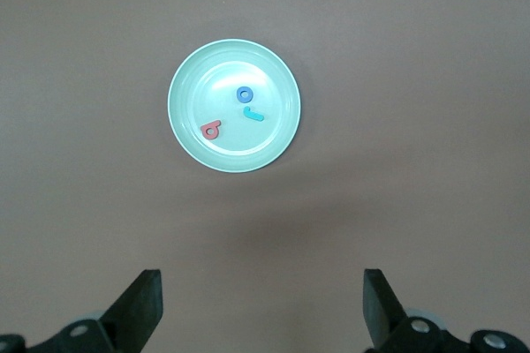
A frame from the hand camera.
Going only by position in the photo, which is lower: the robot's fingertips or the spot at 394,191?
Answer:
The robot's fingertips.
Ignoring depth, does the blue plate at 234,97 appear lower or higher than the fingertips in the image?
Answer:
Higher.
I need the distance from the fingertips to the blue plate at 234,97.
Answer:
393 mm.
